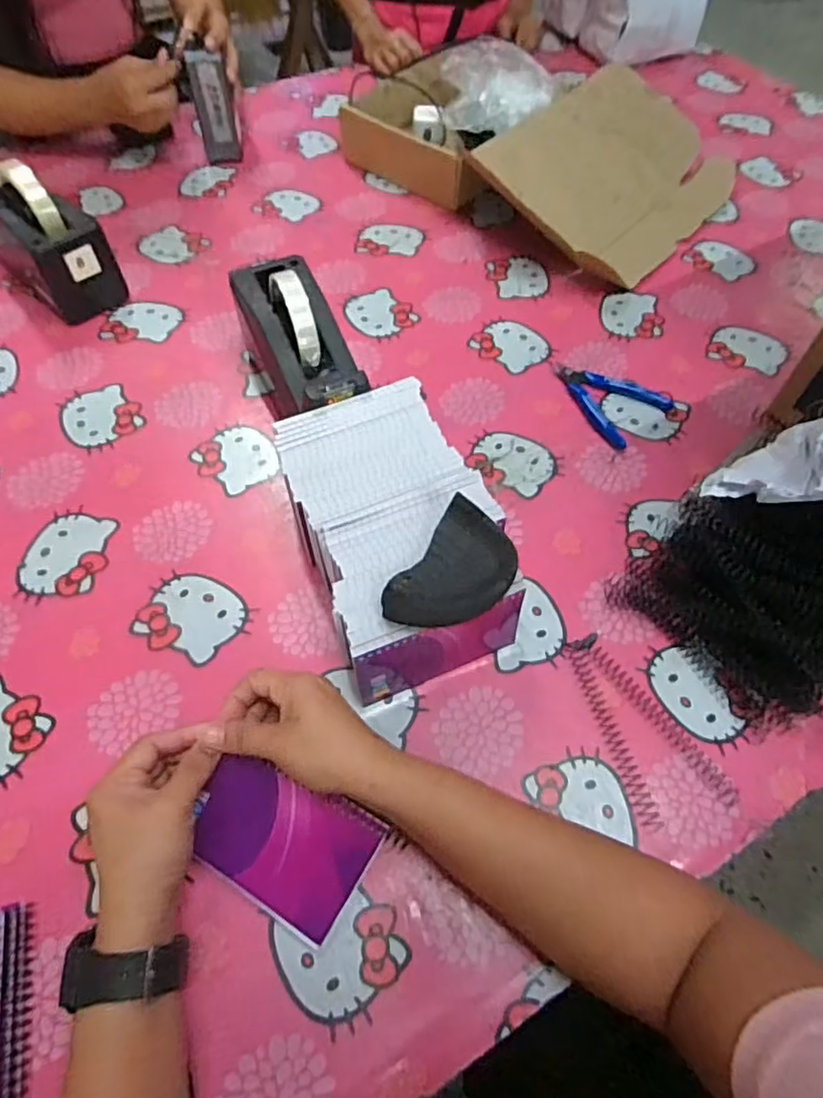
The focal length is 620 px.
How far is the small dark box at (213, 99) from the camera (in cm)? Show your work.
Opposite edges: (200, 47), (229, 163)
True size across the view: about 16.0 cm
Apparent size = sqrt((229 - 200)^2 + (163 - 47)^2) = 120 px
Depth = focal length * true size / apparent size = 620 * 16.0 / 120 = 82.7 cm
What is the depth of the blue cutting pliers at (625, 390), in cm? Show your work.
Opposite edges: (560, 367), (625, 449)
True size across the view: about 10.7 cm
Apparent size = sqrt((625 - 560)^2 + (449 - 367)^2) = 105 px
Depth = focal length * true size / apparent size = 620 * 10.7 / 105 = 63.2 cm
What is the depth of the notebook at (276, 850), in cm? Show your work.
Opposite edges: (200, 797), (355, 888)
True size across the view: about 11.6 cm
Apparent size = sqrt((355 - 200)^2 + (888 - 797)^2) = 180 px
Depth = focal length * true size / apparent size = 620 * 11.6 / 180 = 40.0 cm
